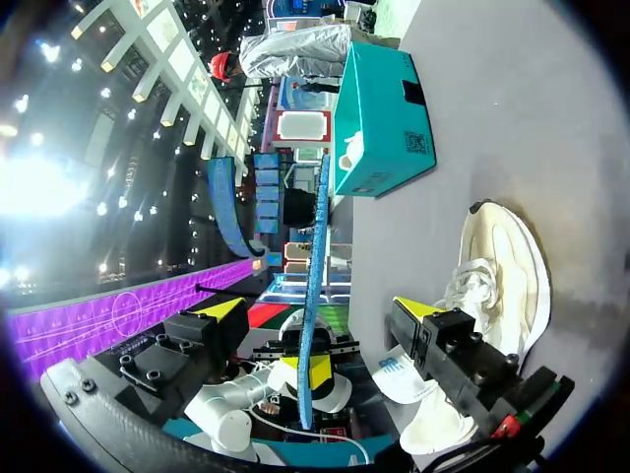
[request] Tell me whether the spot at (215, 287) is closer to the camera than the spot at (174, 225). Return a boolean.
[reply] False
[request] the camera and the spot at (407, 259) more than 20 centimeters apart? Return a boolean.
[reply] True
[request] Say the depth of the spot at (210, 112). Report lengths in centimetres. Leave out the unit.
[reply] 585
[request] Looking at this photo, what's the depth of the spot at (251, 131)? Report lengths in centimetres. Leave out the unit.
[reply] 765
[request] I need to know which is nearer the camera, the spot at (327, 342) or the spot at (434, 119).
[reply] spot at (327, 342)
[request] If you measured straight from the spot at (210, 112) to the spot at (434, 119) with a ruler, what would you get? Report lengths in centimetres. Leave out the unit.
[reply] 787
